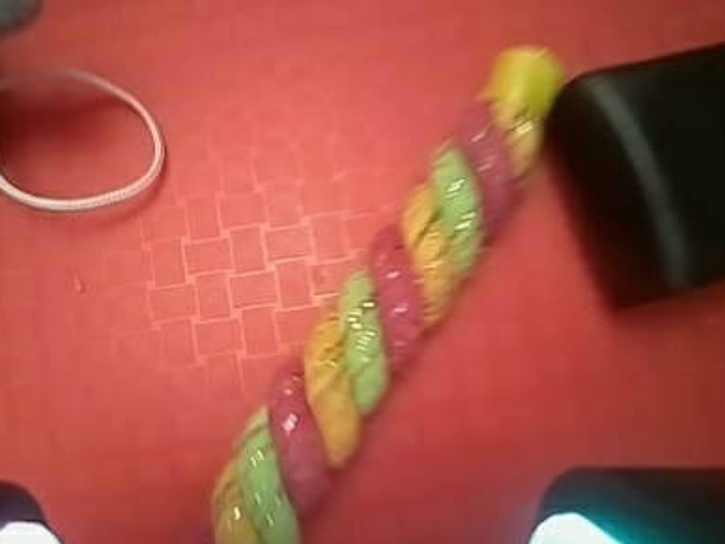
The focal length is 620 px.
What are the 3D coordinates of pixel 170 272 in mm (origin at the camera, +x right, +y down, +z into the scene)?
(-38, 0, 121)

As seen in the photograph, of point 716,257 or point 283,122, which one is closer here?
point 716,257

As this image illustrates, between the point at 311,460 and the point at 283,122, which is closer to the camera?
the point at 311,460

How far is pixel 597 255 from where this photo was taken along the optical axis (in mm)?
127

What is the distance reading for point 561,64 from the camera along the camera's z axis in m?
0.134

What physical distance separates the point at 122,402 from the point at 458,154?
0.080 m

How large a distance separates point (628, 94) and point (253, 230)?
0.235ft

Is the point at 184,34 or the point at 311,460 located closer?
the point at 311,460

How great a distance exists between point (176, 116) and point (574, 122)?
0.077 m

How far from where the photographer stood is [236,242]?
0.123 m

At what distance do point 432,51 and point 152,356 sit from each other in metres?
0.085

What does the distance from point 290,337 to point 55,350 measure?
1.88 inches

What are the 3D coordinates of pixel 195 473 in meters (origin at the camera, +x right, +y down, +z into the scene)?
(-0.032, 0.039, 0.115)

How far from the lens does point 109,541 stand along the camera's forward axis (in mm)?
112

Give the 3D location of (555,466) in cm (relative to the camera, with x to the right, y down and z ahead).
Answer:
(3.7, 3.7, 12.1)

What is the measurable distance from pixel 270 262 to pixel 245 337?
0.051 feet

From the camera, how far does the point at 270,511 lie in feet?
0.335

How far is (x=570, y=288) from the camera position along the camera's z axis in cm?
12.7

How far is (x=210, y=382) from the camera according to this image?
11.8 centimetres

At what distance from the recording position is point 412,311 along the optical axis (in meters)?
0.109

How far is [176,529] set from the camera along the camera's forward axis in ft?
0.372
